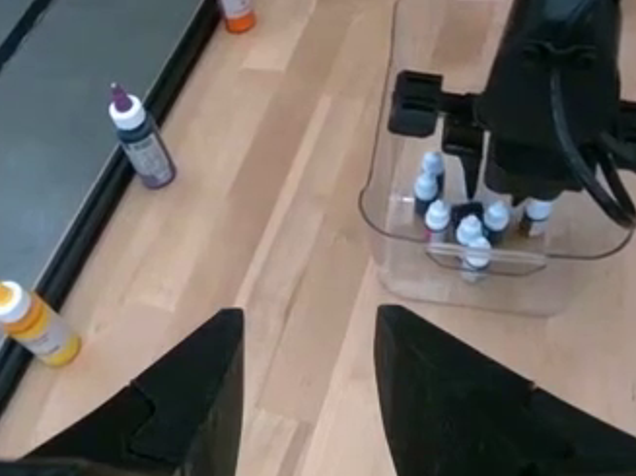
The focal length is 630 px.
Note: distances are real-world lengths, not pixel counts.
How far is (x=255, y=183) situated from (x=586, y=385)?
0.312 metres

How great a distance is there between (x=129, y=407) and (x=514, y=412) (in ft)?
0.138

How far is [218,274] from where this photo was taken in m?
0.531

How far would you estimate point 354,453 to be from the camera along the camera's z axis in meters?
0.446

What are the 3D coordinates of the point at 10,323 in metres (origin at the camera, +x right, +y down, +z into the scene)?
(-0.218, 0.061, 0.427)

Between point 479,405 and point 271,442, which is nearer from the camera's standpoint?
point 479,405

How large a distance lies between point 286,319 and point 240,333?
0.409 m

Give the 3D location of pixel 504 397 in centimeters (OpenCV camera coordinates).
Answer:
(2.1, 1.8, 7.5)

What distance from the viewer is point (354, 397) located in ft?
1.531

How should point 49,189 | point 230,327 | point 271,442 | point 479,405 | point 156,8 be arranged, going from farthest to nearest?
point 156,8, point 49,189, point 271,442, point 230,327, point 479,405

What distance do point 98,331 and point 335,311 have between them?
0.649 feet

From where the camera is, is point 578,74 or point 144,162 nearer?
point 578,74

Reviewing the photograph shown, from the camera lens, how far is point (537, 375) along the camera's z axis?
465 mm

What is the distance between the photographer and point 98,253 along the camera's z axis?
0.552m

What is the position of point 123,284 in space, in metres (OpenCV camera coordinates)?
(-0.169, 0.040, 0.533)

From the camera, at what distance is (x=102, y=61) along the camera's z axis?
2060 millimetres

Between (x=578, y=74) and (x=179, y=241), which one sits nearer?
(x=578, y=74)

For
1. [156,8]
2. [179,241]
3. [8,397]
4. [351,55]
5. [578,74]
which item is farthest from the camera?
[156,8]

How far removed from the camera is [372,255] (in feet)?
1.731

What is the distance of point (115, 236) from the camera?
561mm

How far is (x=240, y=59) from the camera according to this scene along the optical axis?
26.24 inches

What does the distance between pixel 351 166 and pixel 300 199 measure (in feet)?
0.187

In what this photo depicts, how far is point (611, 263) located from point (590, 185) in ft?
0.500
